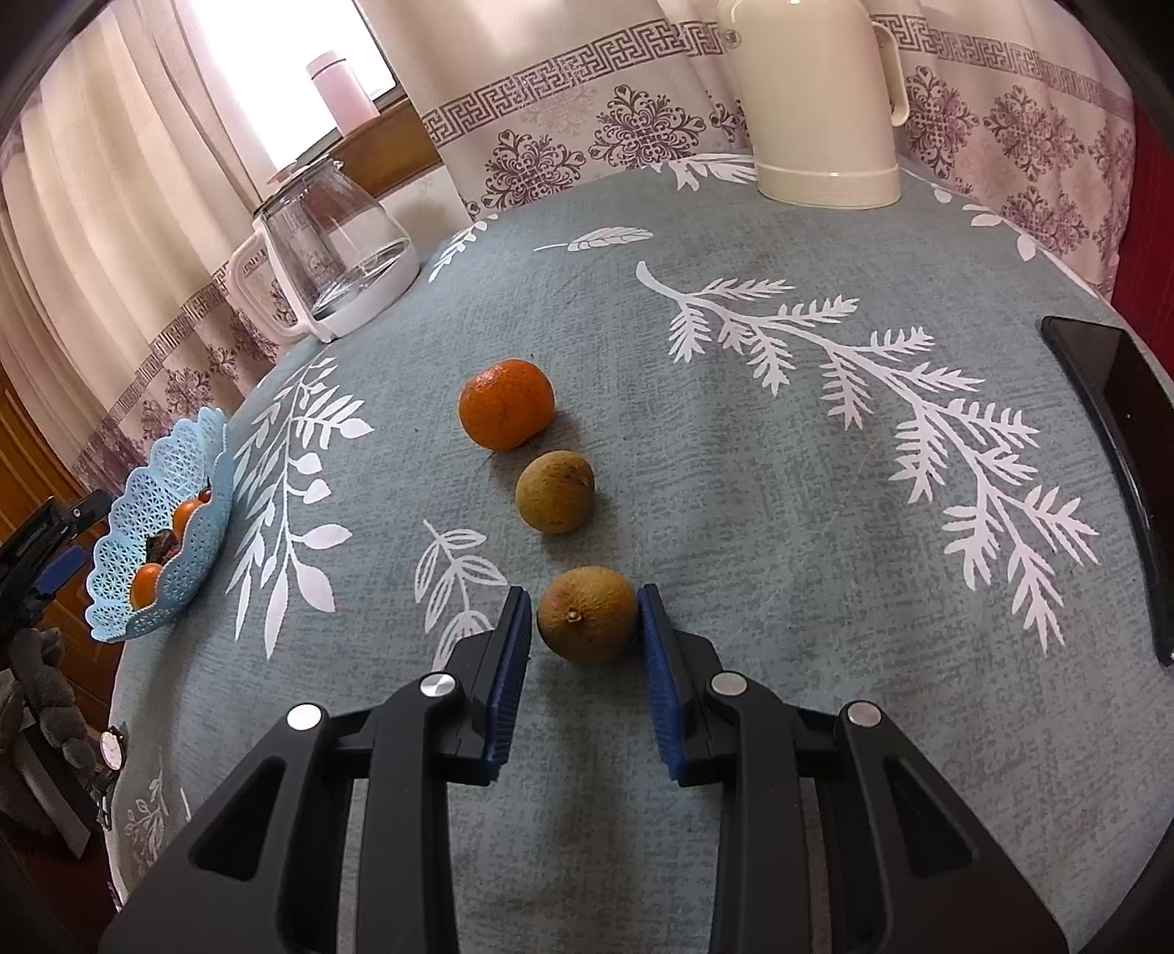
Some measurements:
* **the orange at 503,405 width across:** 3.9 centimeters
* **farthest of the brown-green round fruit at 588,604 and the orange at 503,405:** The orange
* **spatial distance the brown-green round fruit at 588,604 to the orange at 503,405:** 9.2 centimeters
